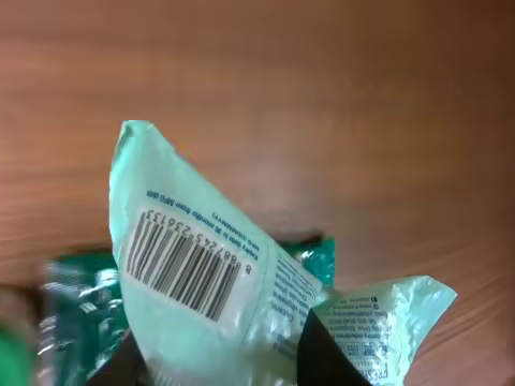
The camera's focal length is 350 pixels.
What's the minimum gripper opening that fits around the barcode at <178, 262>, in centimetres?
1.4 cm
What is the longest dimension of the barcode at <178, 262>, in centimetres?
2.2 cm
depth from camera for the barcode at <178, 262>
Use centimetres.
7.0 cm
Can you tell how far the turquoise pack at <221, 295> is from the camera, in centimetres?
7.1 cm
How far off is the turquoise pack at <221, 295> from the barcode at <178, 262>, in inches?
0.4 in
